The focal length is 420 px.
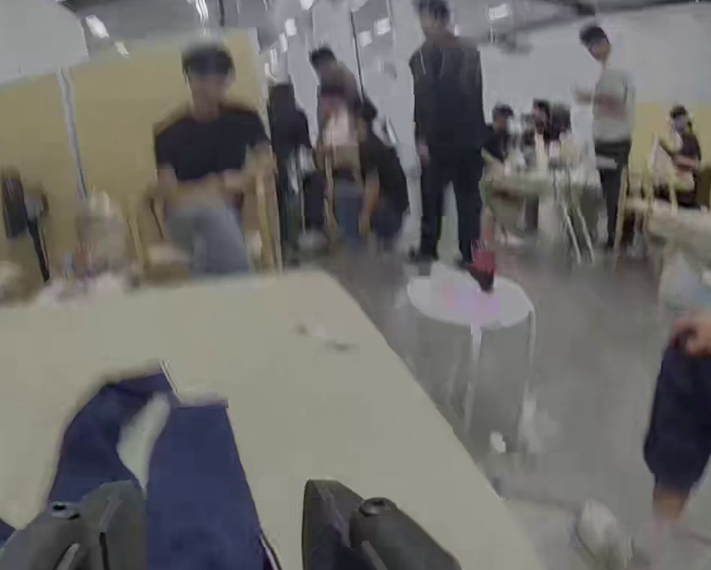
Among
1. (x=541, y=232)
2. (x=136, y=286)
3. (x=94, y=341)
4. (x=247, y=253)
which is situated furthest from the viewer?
(x=541, y=232)

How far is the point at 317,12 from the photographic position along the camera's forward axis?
665.4cm

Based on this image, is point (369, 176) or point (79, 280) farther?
point (369, 176)

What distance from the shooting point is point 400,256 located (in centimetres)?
310.8

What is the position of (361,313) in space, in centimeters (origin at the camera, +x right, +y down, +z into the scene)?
(1.5, 6.2, 93.5)

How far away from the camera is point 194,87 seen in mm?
1511

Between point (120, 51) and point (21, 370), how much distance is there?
178.1 cm

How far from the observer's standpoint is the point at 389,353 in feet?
2.530

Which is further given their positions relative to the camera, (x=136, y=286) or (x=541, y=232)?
(x=541, y=232)

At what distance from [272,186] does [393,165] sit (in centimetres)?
148.8

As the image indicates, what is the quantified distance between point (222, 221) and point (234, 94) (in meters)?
0.837

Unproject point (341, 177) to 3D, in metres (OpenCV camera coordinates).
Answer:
(-0.078, -0.801, 3.129)

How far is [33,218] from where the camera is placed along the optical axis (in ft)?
5.315

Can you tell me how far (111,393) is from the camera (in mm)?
562

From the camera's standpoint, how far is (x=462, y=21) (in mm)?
7365

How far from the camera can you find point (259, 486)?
44.4 centimetres

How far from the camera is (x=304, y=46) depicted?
6768 mm

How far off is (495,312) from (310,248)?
2.502 m

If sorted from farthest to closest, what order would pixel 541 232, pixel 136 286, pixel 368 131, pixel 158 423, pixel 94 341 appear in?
1. pixel 541 232
2. pixel 368 131
3. pixel 136 286
4. pixel 94 341
5. pixel 158 423

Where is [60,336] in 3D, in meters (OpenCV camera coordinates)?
(-0.665, 0.115, 0.782)

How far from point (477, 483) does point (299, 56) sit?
7.686m

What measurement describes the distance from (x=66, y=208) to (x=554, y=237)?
360.6cm

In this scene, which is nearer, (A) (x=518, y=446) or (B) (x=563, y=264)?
(A) (x=518, y=446)
